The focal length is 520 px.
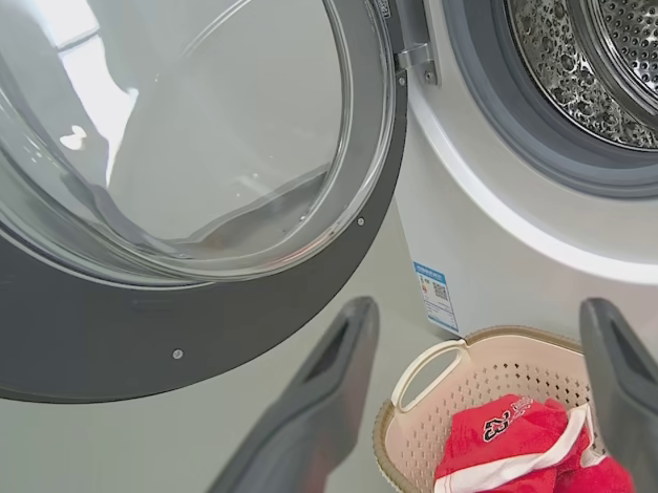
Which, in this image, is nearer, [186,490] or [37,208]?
[37,208]

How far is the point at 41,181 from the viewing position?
32.7 centimetres

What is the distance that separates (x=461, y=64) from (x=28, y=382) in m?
0.428

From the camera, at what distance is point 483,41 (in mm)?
489

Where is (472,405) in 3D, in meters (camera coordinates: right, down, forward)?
(0.162, 0.185, 0.569)

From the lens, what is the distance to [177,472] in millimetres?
746

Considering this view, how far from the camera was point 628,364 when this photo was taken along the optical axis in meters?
0.085

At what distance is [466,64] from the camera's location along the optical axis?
50.1 centimetres

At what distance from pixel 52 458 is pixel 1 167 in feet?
2.305

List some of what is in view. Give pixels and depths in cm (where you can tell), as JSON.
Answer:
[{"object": "grey gasket", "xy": [474, 68], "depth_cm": 49.6}, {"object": "perforated steel drum", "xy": [646, 26]}]

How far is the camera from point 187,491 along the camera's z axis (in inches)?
27.63

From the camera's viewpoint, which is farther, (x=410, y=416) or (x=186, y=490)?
(x=186, y=490)

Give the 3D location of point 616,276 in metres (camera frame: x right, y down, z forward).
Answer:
(0.273, 0.025, 0.453)

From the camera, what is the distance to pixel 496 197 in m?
0.563

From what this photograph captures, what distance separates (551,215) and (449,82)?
174mm

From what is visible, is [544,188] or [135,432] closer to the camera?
[544,188]

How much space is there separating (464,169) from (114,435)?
67.8cm

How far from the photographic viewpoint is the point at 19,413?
3.264ft
